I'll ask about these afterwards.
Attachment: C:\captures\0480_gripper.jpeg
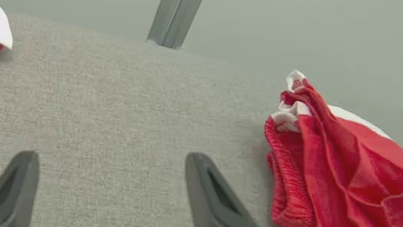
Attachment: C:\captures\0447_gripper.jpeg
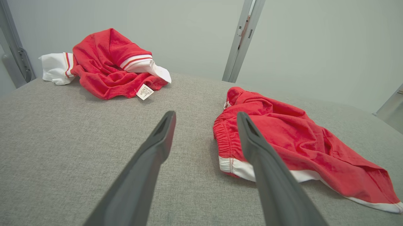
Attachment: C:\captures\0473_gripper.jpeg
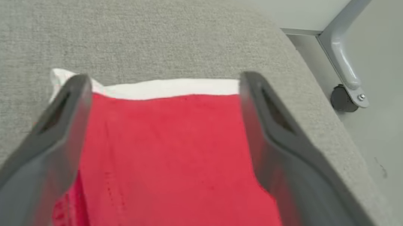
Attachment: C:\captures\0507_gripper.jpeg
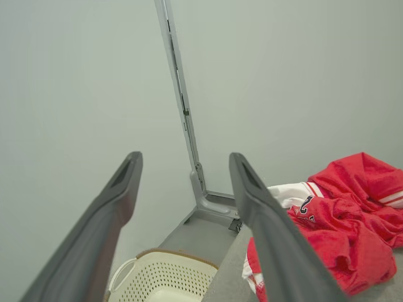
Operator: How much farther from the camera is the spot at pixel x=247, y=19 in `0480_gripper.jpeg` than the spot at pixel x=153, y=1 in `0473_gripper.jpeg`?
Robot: 474mm
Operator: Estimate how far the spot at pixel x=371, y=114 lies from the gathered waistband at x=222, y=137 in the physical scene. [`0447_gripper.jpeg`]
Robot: 681mm
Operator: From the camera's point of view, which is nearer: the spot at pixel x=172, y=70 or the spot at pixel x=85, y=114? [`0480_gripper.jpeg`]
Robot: the spot at pixel x=85, y=114
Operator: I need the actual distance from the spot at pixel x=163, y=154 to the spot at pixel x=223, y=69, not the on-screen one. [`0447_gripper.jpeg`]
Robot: 724mm
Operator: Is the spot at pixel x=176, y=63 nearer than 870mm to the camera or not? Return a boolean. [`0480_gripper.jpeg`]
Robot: true
